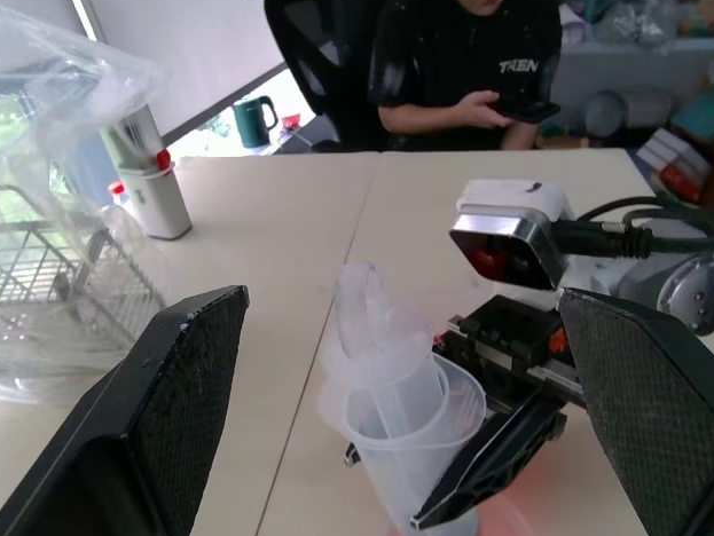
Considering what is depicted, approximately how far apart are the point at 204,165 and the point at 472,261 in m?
0.682

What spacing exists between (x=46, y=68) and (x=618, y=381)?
0.365 metres

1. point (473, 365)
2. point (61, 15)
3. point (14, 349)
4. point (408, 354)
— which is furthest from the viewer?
point (61, 15)

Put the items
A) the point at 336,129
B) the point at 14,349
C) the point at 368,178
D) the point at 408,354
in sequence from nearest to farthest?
1. the point at 408,354
2. the point at 14,349
3. the point at 368,178
4. the point at 336,129

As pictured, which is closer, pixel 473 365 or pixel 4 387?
pixel 473 365

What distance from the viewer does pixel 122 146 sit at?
53.1 cm

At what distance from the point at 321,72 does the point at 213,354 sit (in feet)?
3.869

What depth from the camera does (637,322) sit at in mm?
74

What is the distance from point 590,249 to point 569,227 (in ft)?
0.038

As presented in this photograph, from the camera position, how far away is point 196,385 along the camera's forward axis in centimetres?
7.3

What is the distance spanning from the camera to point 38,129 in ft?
0.996

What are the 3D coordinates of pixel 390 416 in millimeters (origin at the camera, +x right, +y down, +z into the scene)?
(11, 49, 150)

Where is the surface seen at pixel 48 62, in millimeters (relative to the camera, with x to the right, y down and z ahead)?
(-203, -136, 295)

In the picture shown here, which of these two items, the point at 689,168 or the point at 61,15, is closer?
the point at 61,15

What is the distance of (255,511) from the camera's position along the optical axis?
0.310 meters

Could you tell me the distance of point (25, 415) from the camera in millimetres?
388

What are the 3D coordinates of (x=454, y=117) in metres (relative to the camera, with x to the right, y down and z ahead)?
(0.213, -0.329, 0.982)

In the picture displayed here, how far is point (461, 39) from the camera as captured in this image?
3.135ft

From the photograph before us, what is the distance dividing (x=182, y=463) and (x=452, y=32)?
1.057m

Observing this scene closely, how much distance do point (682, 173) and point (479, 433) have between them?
1.567 metres

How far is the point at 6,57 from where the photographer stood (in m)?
0.290

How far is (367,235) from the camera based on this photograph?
0.568 m
